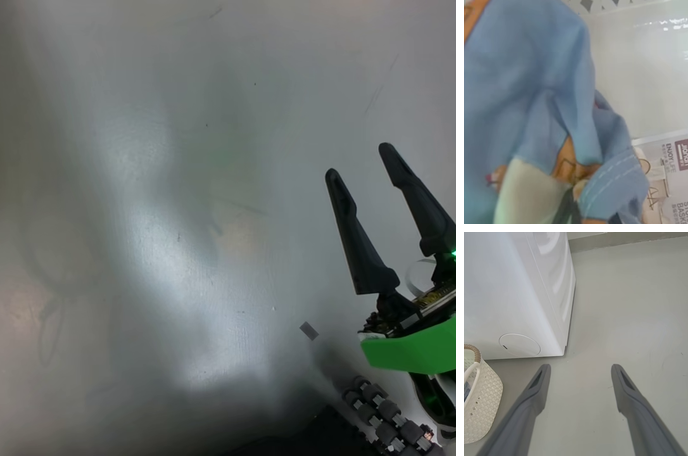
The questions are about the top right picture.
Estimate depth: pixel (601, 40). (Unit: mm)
Around 163 millimeters.
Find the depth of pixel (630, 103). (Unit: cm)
Somewhere near 17.2 centimeters.
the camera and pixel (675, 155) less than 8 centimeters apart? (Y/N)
N
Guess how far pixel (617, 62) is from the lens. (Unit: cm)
The camera is 16.9 centimeters from pixel (617, 62).
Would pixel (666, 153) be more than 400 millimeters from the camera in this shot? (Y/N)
N
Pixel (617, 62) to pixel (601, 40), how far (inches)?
Straight line: 0.6 inches.
